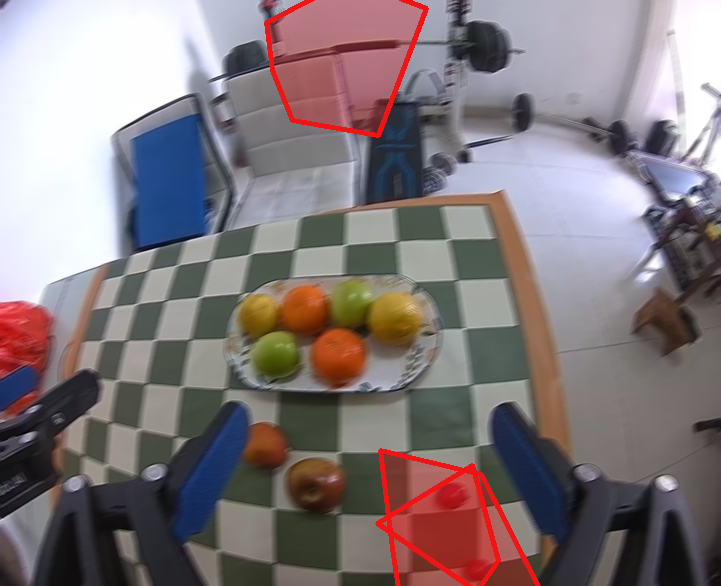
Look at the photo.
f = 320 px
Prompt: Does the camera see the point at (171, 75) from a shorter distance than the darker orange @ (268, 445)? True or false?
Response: False

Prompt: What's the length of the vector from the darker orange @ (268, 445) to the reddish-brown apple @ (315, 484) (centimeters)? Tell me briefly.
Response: The darker orange @ (268, 445) and the reddish-brown apple @ (315, 484) are 6.6 centimetres apart.

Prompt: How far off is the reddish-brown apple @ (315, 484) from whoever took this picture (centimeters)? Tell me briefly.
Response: The reddish-brown apple @ (315, 484) lies at roughly 26.2 centimetres from the camera.

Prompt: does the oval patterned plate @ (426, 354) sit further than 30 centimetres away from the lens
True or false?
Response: True

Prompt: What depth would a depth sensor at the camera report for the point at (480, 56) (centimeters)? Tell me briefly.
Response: The point at (480, 56) has a depth from the camera of 121.0 centimetres.

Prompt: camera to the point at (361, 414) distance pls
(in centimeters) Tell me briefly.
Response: From the viewpoint of this photo, the point at (361, 414) is 34.5 centimetres away.

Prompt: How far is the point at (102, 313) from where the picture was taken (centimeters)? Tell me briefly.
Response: The distance between the lens and the point at (102, 313) is 48.4 centimetres.

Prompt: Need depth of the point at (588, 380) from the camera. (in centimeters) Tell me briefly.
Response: The point at (588, 380) appears at a camera distance of 93.9 centimetres.

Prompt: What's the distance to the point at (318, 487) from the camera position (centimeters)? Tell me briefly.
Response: The point at (318, 487) appears at a camera distance of 26.1 centimetres.

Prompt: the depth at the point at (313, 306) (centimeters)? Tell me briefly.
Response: The estimated depth of the point at (313, 306) from the camera is 36.7 centimetres.

